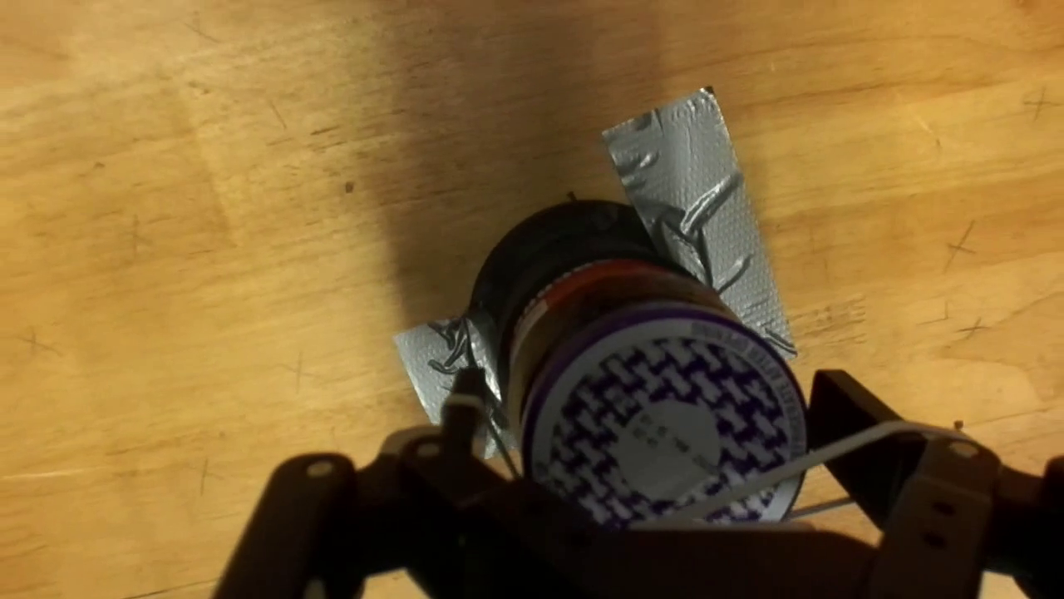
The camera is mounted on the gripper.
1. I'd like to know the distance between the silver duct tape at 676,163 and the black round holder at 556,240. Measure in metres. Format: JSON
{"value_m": 0.067}
